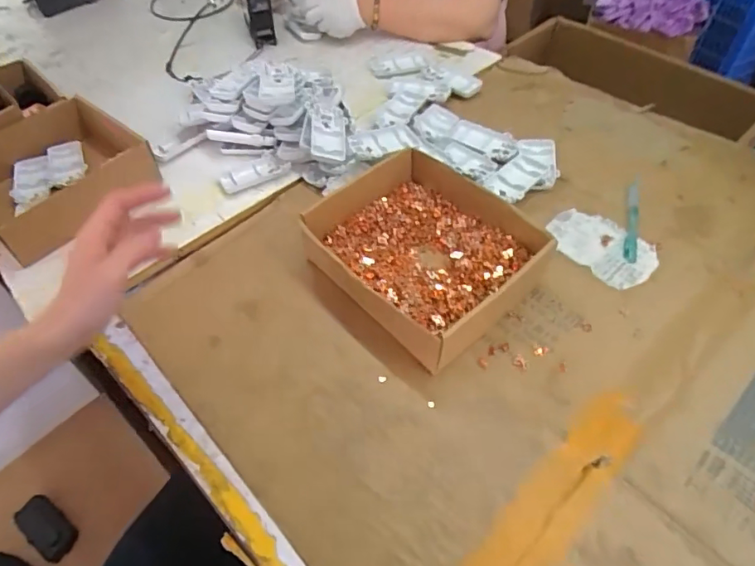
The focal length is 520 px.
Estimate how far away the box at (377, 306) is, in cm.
57.0
